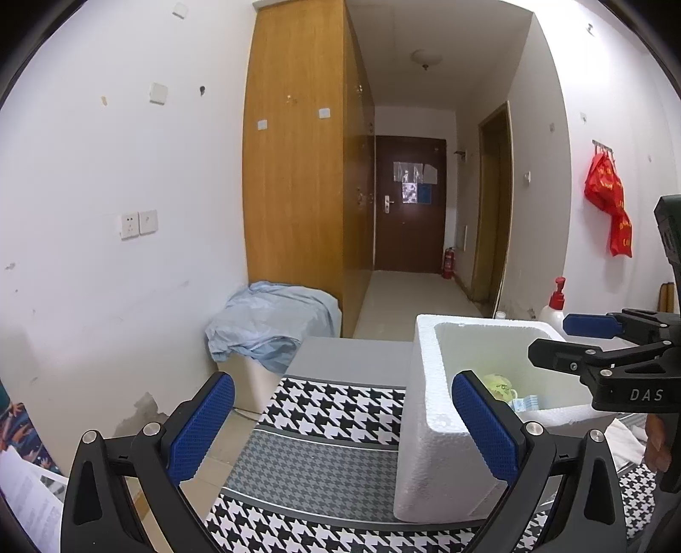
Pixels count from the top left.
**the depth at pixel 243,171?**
130.7 centimeters from the camera.

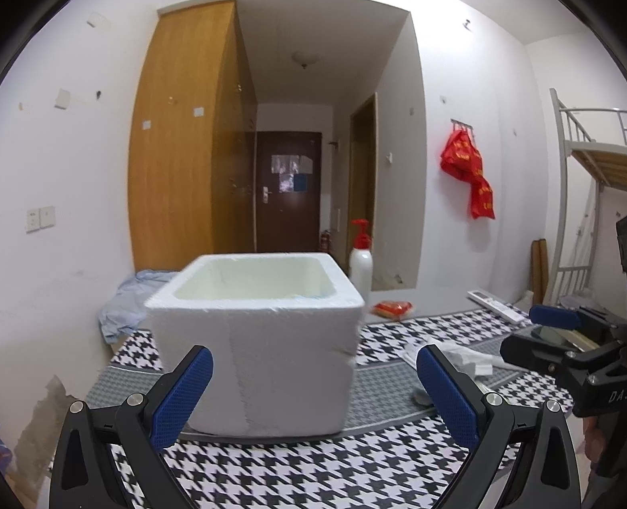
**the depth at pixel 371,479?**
15.3 centimeters from the camera.

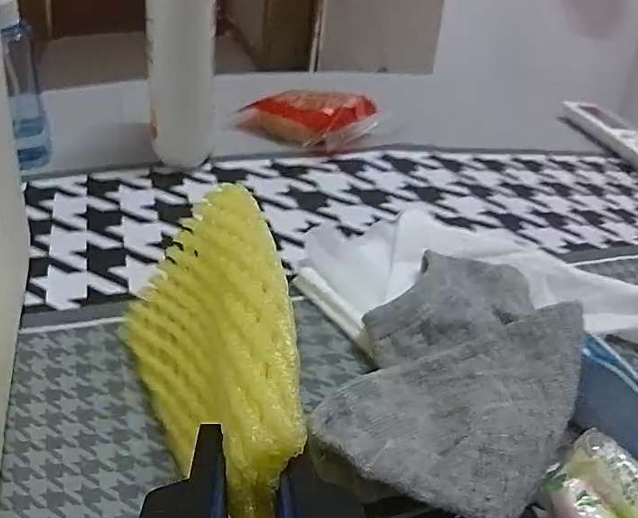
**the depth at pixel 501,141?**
40.7 centimeters from the camera.

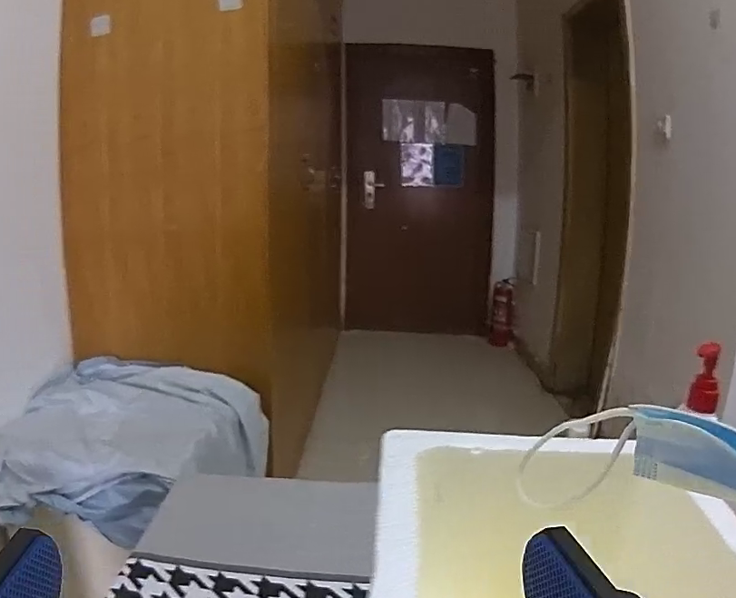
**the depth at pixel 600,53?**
249.5 centimeters from the camera.

